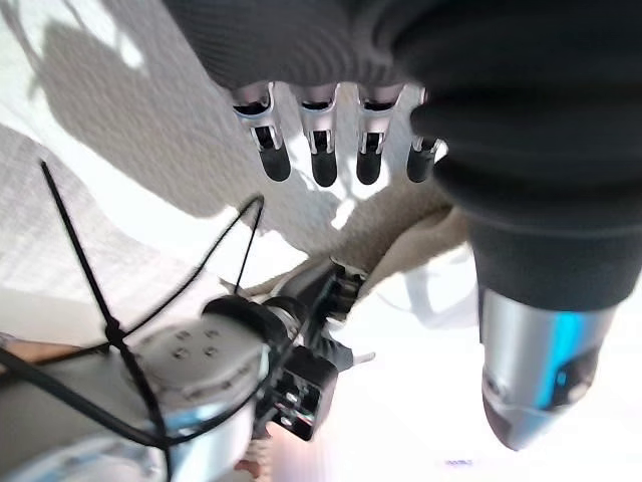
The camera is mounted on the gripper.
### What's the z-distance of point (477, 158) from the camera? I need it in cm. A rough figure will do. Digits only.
6

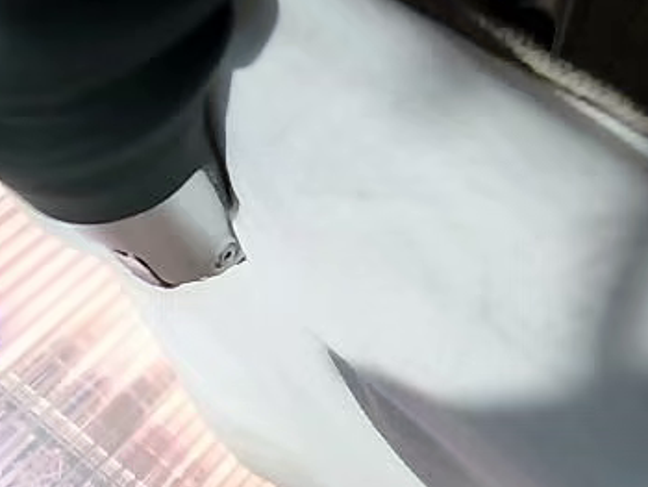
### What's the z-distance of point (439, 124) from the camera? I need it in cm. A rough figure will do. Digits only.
7

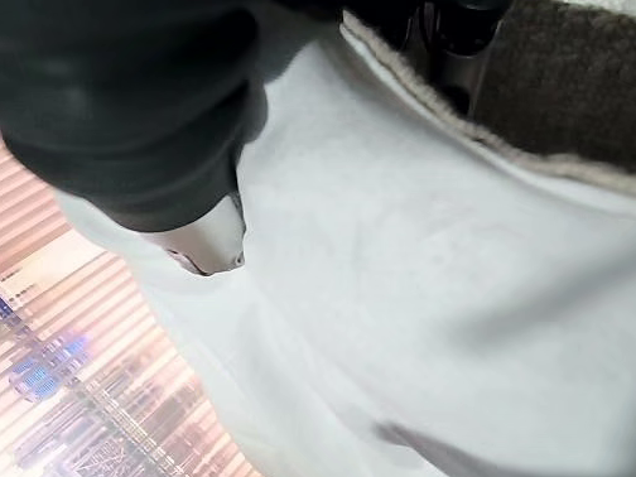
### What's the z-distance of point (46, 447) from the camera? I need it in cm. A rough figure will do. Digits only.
75

